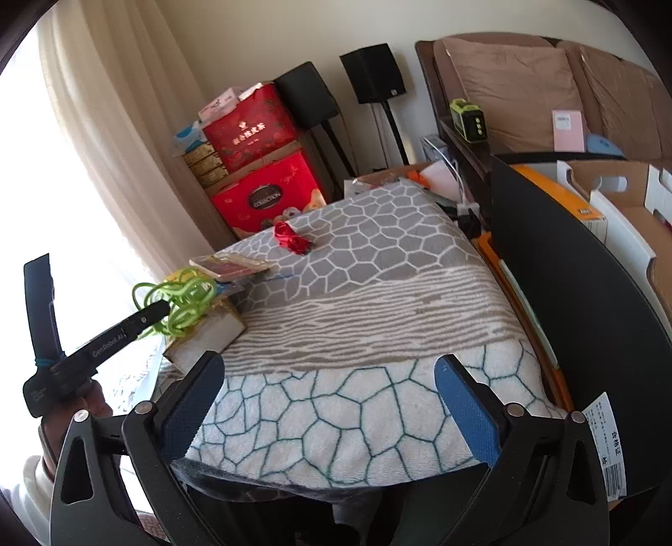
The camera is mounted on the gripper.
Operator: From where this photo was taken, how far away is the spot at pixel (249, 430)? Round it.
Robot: 18 centimeters
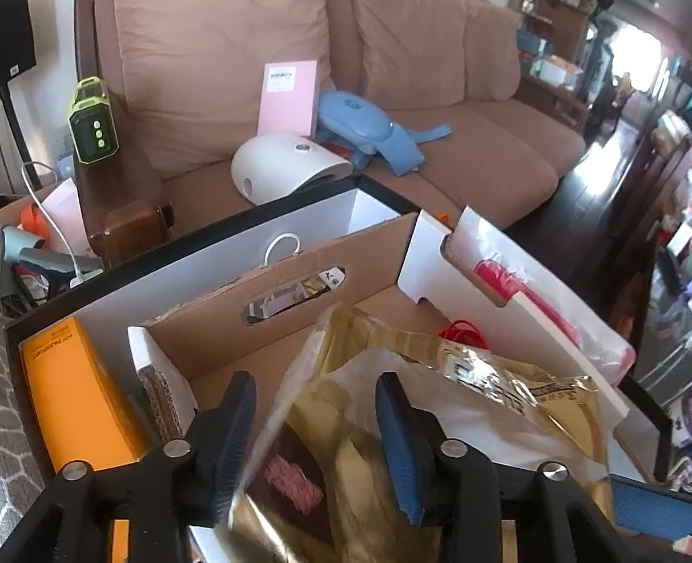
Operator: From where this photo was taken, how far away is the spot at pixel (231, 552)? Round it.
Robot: 9 centimeters
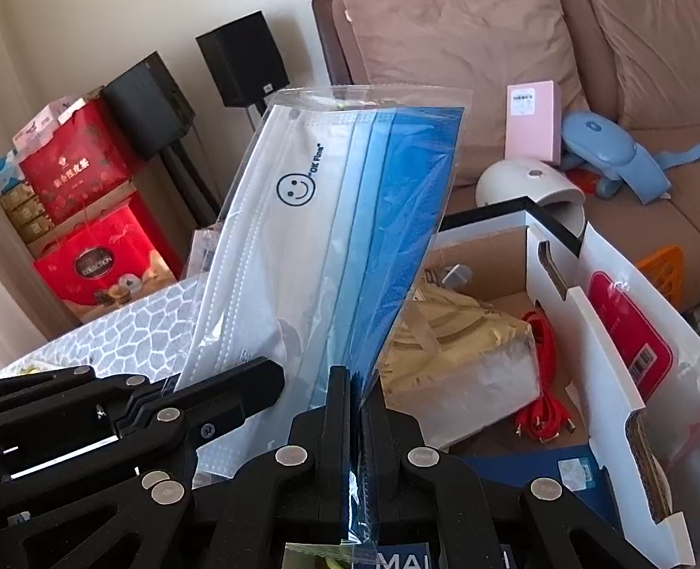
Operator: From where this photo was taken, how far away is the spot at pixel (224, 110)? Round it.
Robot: 107 centimeters
